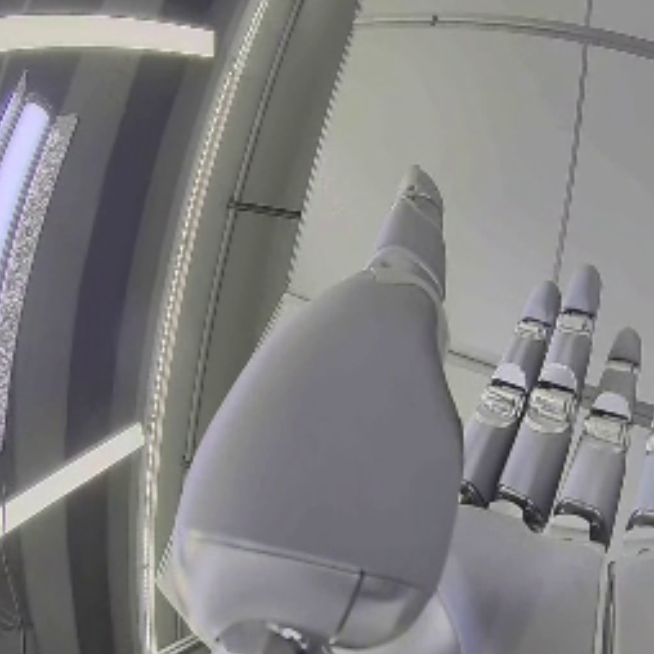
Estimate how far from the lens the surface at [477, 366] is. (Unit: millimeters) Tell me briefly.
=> That's 844 mm.
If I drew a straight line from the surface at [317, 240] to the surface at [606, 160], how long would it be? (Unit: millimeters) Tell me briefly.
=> approx 910 mm
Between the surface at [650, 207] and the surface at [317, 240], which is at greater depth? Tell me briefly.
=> Farther: the surface at [317, 240]
